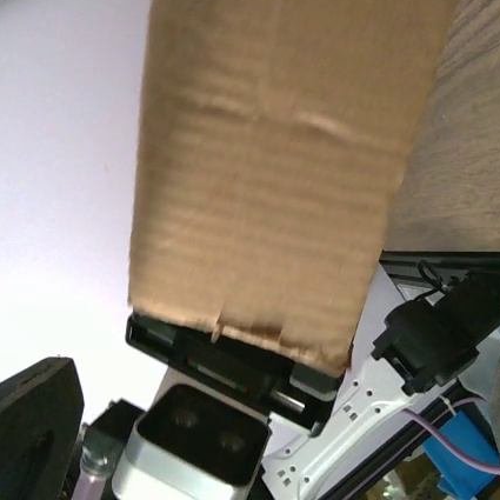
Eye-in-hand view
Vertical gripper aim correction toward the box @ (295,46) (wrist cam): up
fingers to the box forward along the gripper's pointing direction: 1.5cm
